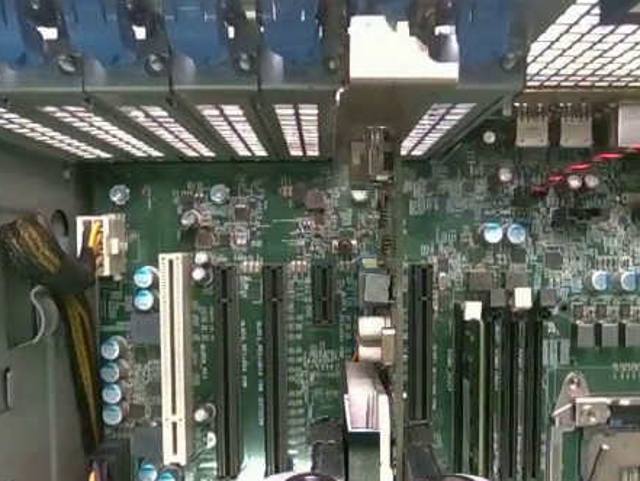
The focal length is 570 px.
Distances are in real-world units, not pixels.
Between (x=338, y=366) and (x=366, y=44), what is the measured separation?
15.1cm

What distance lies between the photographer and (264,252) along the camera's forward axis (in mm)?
242

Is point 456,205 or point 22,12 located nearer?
point 22,12

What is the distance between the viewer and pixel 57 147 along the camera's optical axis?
20.2 cm

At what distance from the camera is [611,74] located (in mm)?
189

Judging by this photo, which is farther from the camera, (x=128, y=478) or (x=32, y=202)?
(x=128, y=478)

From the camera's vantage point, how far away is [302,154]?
22.6cm

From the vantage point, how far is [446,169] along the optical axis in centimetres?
24.2

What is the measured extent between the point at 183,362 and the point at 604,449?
0.599ft

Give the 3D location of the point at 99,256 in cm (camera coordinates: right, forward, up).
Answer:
(-8.3, 21.8, -0.6)

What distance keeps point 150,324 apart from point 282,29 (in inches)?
6.00

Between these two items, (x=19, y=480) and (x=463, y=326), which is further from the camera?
(x=463, y=326)

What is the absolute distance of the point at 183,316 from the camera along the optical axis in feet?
0.758

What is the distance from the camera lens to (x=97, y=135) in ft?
0.618

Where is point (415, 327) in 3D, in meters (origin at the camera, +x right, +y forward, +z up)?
(0.040, 0.238, -0.037)

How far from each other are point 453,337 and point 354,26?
15.2 cm

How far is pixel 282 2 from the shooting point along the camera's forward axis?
0.384 ft

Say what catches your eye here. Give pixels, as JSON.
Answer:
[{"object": "gpu", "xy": [369, 397]}]
